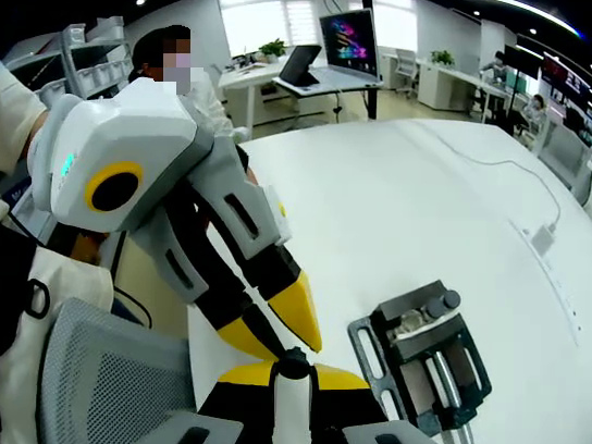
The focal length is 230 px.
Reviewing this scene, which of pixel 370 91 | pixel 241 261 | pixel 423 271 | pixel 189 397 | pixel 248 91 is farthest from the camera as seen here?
pixel 248 91

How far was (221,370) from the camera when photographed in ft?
0.665

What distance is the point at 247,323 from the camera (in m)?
0.117

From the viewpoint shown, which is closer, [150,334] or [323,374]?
[323,374]

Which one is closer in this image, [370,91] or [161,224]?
[161,224]

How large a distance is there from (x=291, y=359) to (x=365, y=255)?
20.9 centimetres

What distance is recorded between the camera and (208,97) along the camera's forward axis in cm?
77.0

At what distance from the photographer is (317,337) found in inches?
4.69

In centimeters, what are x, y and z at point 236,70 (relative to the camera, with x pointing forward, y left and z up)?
(237.5, 70.8, 193.4)

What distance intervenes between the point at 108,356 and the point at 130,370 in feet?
0.097

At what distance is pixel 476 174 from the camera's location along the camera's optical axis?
0.411 m

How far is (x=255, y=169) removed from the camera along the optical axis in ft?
1.550

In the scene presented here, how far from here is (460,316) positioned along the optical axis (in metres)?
0.174

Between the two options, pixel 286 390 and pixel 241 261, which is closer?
pixel 241 261

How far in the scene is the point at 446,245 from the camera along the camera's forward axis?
11.34 inches

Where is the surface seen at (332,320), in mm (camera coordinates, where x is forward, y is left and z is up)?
(235, -41, -107)

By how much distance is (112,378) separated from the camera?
0.134 meters

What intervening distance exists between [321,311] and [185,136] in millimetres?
223

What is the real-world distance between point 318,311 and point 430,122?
2.343ft

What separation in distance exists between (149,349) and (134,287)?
4.576 ft

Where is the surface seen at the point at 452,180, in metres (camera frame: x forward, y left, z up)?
(0.397, -0.323, 0.098)

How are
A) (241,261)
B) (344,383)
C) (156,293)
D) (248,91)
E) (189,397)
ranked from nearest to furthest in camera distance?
(344,383) < (241,261) < (189,397) < (156,293) < (248,91)

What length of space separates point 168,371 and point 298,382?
155 millimetres
